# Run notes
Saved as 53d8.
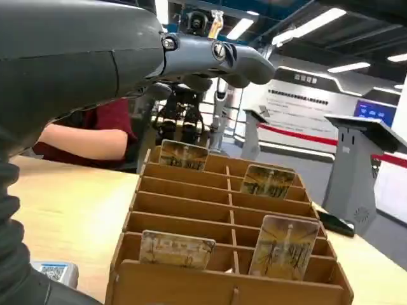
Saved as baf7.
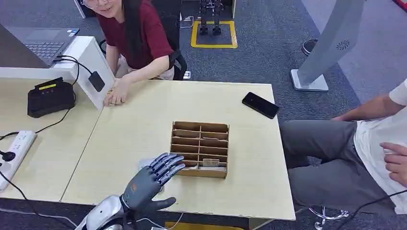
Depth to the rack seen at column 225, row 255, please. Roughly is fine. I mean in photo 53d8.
About 0.23 m
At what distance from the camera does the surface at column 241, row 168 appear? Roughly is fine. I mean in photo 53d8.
About 0.33 m
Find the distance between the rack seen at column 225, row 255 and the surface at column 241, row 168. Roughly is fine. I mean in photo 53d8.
About 0.12 m
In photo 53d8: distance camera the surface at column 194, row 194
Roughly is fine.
About 0.28 m
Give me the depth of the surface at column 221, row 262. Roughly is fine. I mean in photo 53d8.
About 0.23 m
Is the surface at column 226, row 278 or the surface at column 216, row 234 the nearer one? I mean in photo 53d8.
The surface at column 226, row 278
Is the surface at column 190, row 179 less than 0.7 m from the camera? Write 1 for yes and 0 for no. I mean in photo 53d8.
1
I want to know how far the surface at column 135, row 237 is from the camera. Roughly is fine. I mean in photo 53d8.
About 0.22 m
